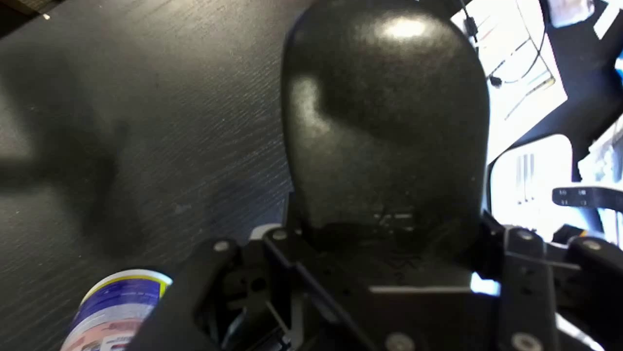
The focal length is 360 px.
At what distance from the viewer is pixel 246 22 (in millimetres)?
388

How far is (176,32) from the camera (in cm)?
36.7

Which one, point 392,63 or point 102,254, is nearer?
point 392,63

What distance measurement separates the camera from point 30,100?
0.335m

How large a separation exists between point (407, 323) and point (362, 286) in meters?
0.017

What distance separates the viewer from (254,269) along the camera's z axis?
0.370 ft

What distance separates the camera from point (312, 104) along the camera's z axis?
114 millimetres

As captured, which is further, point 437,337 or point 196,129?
point 196,129

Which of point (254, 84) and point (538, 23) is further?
point (538, 23)

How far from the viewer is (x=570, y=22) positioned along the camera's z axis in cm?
54.1

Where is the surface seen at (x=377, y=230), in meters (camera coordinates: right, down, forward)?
(0.023, 0.019, 0.127)

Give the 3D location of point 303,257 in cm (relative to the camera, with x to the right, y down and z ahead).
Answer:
(-0.3, 2.3, 10.2)

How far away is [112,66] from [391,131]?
338 millimetres

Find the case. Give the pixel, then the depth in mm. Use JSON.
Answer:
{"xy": [384, 112], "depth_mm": 114}

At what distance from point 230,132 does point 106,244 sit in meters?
0.179

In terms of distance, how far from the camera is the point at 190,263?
0.105m

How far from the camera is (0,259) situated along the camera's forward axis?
35.0 centimetres

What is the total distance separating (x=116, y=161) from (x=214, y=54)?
0.152 m
